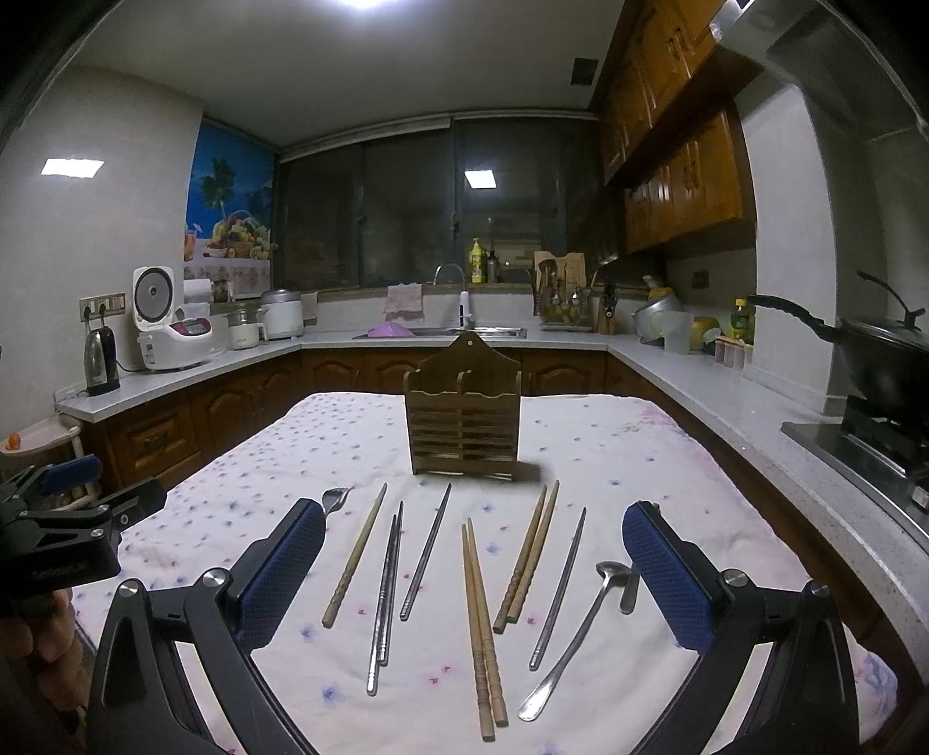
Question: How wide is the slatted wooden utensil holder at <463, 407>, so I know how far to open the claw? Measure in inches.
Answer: approx. 5.7 inches

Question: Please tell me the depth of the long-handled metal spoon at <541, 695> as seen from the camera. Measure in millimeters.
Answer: approx. 167 millimeters

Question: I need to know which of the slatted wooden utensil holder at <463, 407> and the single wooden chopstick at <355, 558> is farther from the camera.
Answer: the slatted wooden utensil holder

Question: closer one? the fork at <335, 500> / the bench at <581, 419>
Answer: the fork

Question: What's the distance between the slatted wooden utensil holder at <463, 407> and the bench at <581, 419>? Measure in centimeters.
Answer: approx. 31.6 centimeters

